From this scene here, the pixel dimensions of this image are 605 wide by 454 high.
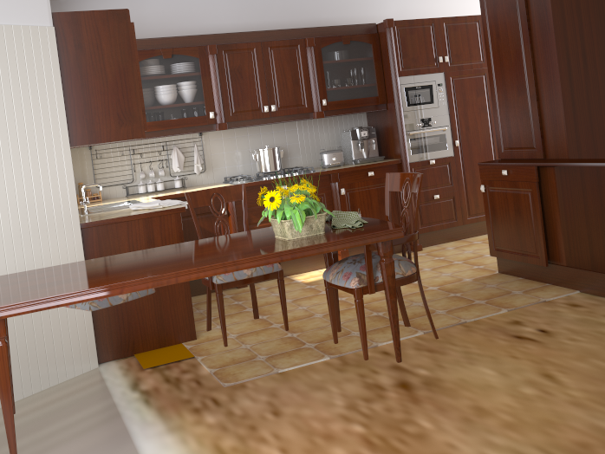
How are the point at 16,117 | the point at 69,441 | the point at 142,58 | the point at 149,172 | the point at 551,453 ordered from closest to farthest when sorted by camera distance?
the point at 551,453, the point at 69,441, the point at 16,117, the point at 142,58, the point at 149,172

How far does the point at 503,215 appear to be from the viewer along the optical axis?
5170 mm

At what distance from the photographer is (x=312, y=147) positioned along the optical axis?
6.96m

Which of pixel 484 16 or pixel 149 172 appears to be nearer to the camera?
pixel 484 16

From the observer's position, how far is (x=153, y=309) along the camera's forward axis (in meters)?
4.72

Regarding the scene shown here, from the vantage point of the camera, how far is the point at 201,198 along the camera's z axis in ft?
13.6

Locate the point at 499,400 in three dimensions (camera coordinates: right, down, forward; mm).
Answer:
(814, 711, 3221)

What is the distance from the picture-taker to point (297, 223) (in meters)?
3.11

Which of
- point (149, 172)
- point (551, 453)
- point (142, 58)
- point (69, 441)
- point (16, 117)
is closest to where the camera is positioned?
point (551, 453)

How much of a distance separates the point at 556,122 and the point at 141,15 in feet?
11.6

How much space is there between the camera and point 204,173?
6622mm

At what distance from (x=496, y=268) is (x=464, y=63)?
215 centimetres

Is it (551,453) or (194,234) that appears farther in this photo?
(194,234)

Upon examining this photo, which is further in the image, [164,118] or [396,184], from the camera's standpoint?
[164,118]

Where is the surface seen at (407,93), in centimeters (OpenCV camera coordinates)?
(93, -117, 663)

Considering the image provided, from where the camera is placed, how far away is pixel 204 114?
612cm

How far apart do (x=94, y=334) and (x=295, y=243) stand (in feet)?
6.58

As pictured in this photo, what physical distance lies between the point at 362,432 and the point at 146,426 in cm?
101

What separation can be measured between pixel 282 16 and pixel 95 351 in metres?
3.53

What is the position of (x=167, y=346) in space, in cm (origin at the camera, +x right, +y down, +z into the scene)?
(-80, 70, 477)

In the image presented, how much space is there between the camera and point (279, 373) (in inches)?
157

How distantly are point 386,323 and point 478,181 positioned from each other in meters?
2.79

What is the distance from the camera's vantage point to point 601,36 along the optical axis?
4.74 meters
